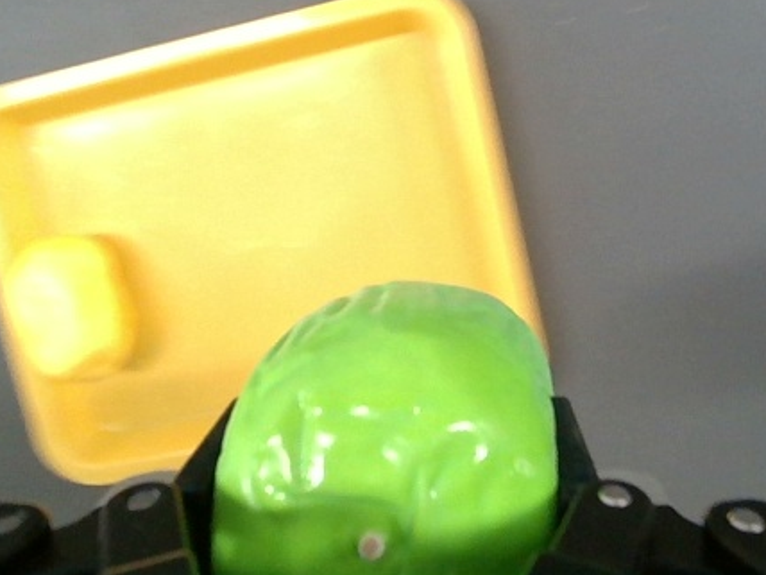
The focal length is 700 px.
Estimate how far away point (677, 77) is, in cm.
41.9
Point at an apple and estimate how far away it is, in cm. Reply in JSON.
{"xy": [385, 443], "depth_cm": 10.5}
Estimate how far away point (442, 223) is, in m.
0.438
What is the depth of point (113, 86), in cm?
43.0
